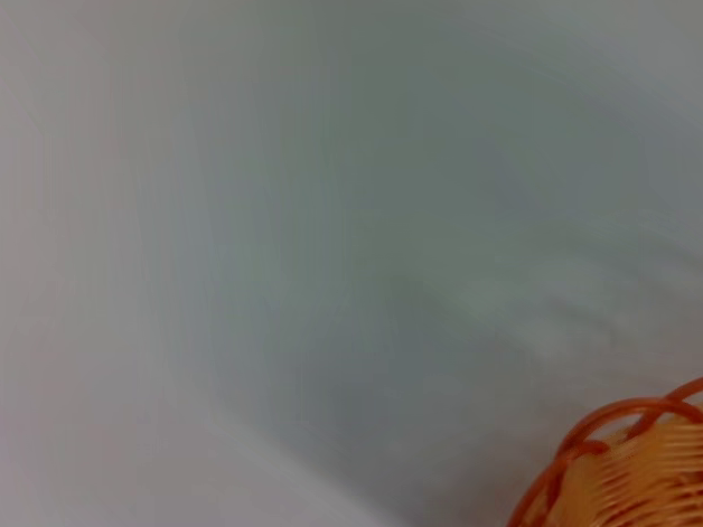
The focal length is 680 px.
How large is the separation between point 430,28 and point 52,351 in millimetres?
180

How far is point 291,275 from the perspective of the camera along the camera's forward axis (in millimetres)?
235

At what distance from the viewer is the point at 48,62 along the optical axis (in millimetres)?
257

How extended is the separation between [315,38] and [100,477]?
0.569ft

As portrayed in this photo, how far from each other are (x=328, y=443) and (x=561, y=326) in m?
0.09

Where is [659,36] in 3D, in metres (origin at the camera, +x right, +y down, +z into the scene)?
(0.111, -0.082, 0.249)

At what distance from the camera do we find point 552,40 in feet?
0.82

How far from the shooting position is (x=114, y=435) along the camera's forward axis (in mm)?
234

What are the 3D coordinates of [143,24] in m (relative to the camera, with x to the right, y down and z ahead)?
(-0.078, -0.090, 0.259)

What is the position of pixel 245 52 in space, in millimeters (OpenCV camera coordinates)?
(-39, -79, 254)

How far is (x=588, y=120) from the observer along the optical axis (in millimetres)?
244

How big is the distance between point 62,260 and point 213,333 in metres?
0.06

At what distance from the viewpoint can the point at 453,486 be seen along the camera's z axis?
0.737 ft

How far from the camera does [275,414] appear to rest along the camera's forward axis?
0.760 ft

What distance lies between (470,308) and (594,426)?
5.4 cm

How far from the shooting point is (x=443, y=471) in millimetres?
225

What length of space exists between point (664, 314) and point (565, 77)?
0.09 m

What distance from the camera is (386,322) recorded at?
23.1 centimetres
